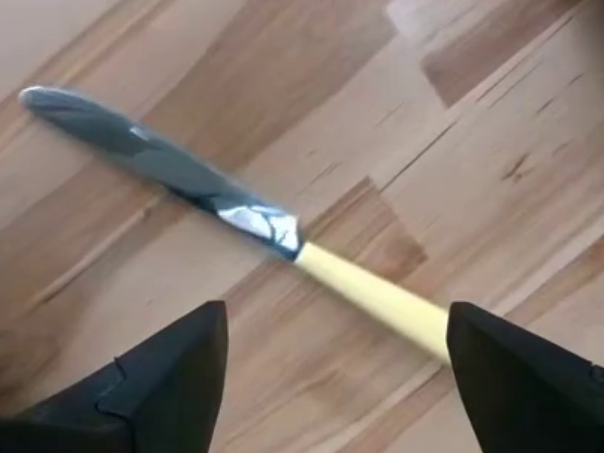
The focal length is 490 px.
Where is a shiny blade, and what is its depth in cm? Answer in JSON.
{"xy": [129, 144], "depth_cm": 16.8}
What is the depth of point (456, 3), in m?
0.18
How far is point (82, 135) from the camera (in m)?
0.17
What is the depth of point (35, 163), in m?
0.17
